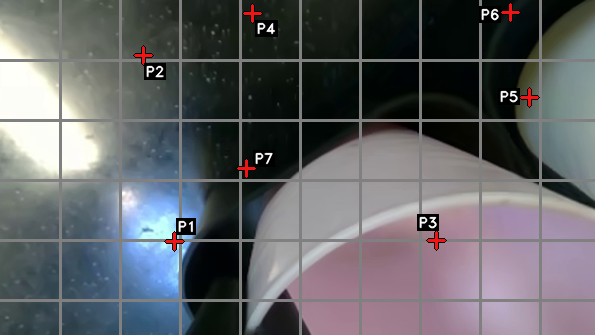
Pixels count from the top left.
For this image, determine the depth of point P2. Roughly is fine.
13 cm.

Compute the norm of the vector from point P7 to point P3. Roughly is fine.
6 cm.

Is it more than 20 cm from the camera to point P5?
No.

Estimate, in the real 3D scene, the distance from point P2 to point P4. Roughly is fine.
3 cm.

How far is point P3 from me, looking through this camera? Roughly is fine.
14 cm.

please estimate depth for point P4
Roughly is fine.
14 cm.

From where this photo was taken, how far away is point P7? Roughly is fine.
15 cm.

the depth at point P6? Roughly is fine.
15 cm.

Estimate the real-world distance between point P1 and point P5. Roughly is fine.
12 cm.

